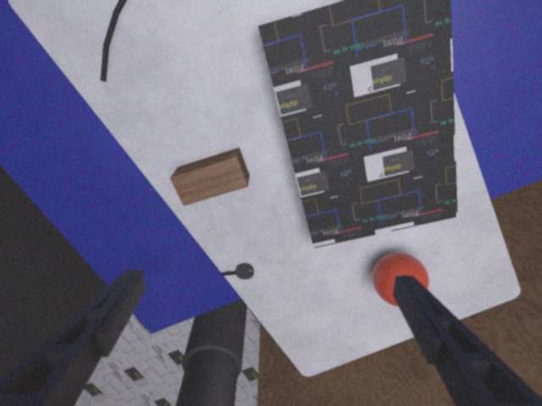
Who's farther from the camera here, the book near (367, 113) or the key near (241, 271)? The key is the more distant one.
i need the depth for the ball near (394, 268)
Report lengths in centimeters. Roughly 41.0 centimeters from the viewpoint.
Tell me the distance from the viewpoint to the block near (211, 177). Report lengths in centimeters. Roughly 37.3 centimeters.
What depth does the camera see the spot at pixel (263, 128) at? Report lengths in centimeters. That's 38.5 centimeters.
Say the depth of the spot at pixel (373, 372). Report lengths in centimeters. 69.6 centimeters, roughly.
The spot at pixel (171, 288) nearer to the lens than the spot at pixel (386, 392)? Yes
